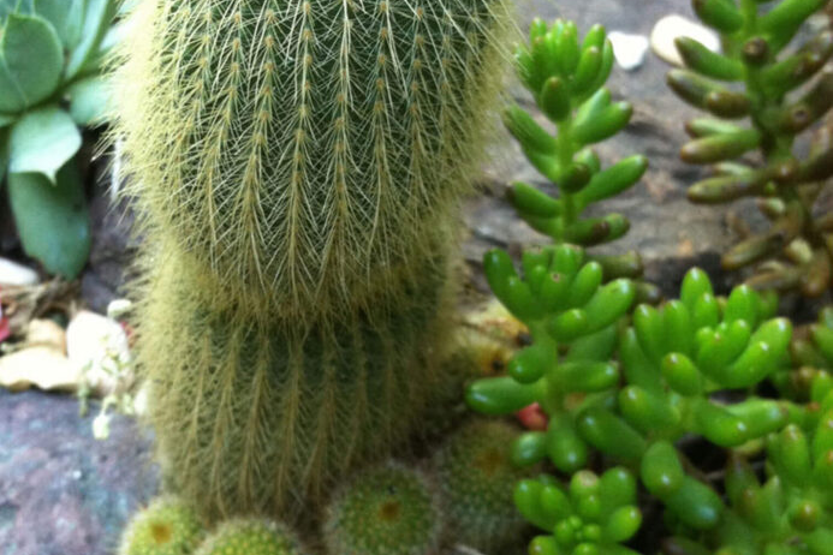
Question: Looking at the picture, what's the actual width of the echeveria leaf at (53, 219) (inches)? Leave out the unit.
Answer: 0.7

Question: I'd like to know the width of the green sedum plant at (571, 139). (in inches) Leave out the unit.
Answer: 1.0

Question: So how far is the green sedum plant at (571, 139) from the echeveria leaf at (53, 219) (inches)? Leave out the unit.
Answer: 5.7

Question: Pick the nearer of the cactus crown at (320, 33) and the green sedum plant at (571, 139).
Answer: cactus crown

